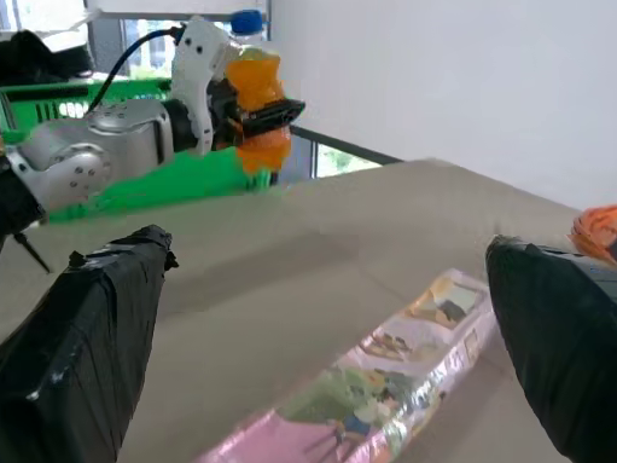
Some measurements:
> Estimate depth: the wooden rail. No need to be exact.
I can't find the wooden rail in this picture.
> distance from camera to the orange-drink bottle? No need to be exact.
Roughly 40 cm.
